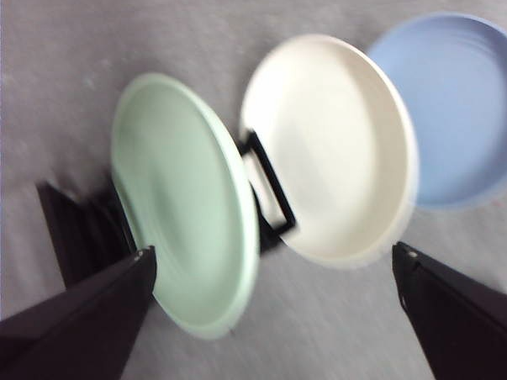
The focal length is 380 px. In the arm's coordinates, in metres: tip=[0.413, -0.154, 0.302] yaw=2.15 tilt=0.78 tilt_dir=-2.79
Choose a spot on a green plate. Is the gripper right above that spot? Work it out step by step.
Green plate: at (182, 185)
Where the gripper would land: (230, 306)
Offset right in the picture: about -0.040 m
Offset up in the picture: about 0.093 m
Picture right, in the arm's axes = (cos(yaw), sin(yaw)) = (cos(2.15), sin(2.15)) = (-0.547, 0.837)
Picture up, in the arm's axes = (-sin(yaw), cos(yaw)) = (-0.837, -0.547)
Move = offset right * picture right + offset up * picture up = -0.040 * (-0.547, 0.837) + 0.093 * (-0.837, -0.547) = (-0.056, -0.084) m
Target = tip + move = (0.413, -0.154) + (-0.056, -0.084) = (0.357, -0.238) m
Distance to move = sqrt((-0.056)^2 + (-0.084)^2) = 0.101 m
Lined up (within 0.02 m)? 0.101 >= 0.02, so no
